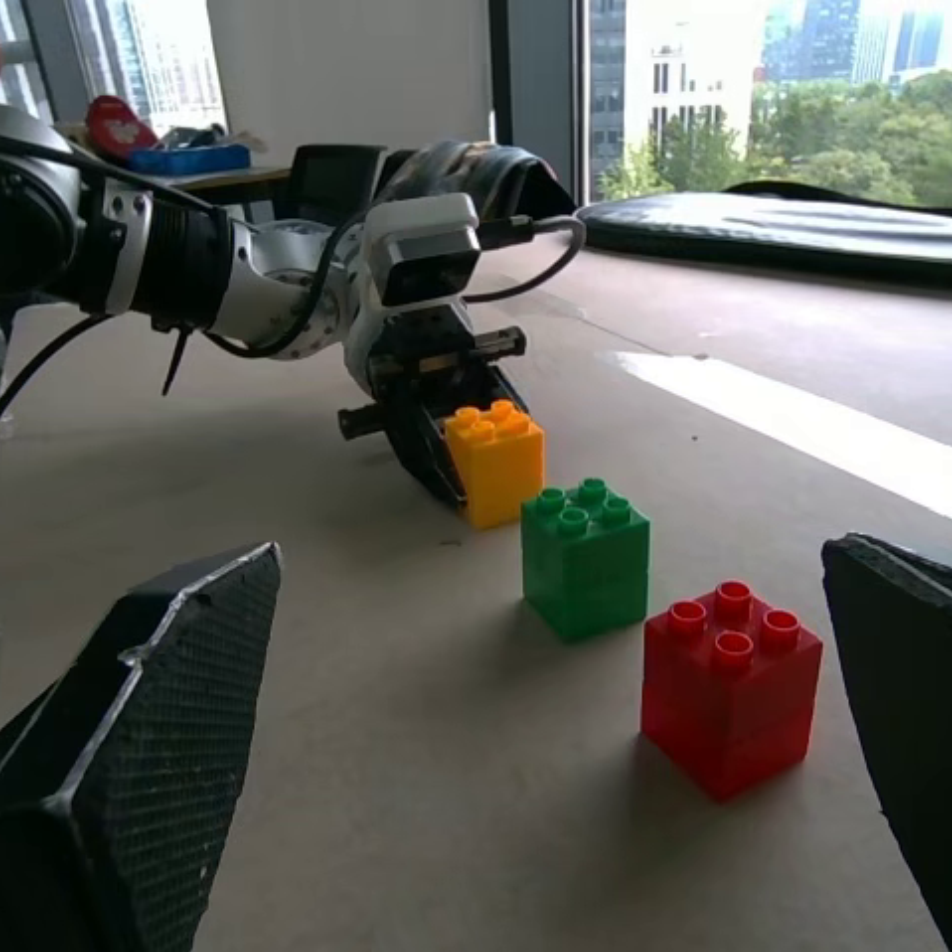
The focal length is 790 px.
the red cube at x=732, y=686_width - 4.2 centimetres
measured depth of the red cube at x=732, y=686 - 17.7 centimetres
